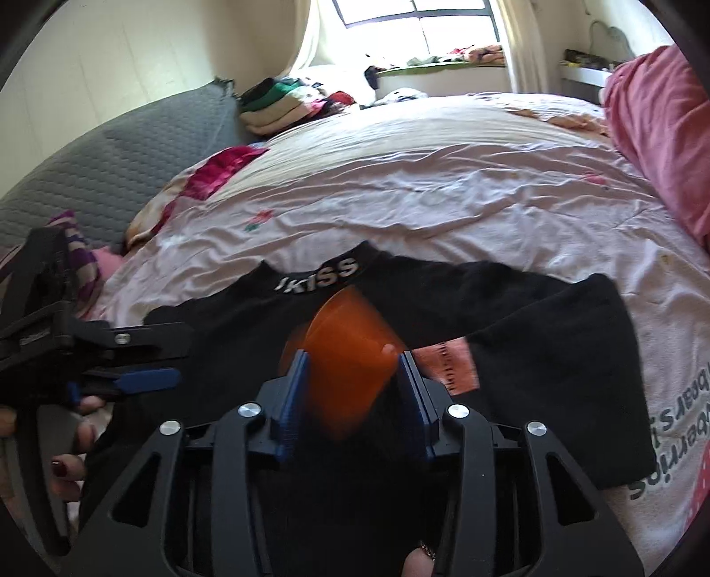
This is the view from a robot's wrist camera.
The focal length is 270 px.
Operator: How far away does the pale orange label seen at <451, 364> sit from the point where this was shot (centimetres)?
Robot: The pale orange label seen at <451, 364> is at a depth of 16.5 centimetres.
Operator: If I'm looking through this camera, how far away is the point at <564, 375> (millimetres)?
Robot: The camera sees the point at <564, 375> at a depth of 128 millimetres.
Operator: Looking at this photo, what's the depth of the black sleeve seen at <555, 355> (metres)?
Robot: Relative to the camera, the black sleeve seen at <555, 355> sits at a depth of 0.140 metres.
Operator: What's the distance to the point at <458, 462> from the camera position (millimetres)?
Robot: From the lens, the point at <458, 462> is about 60 millimetres away.
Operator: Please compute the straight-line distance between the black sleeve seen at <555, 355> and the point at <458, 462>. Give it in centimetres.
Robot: A string stretched from the black sleeve seen at <555, 355> to the point at <458, 462> would measure 13.3 centimetres.
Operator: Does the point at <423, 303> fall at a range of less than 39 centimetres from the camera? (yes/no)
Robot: yes
